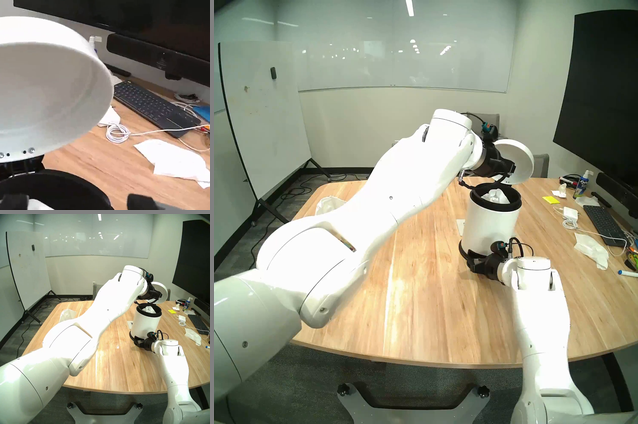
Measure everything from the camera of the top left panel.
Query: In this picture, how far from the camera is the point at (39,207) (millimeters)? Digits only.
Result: 228
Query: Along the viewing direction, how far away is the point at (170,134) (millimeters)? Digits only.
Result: 793
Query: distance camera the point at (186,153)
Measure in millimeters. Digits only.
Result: 668
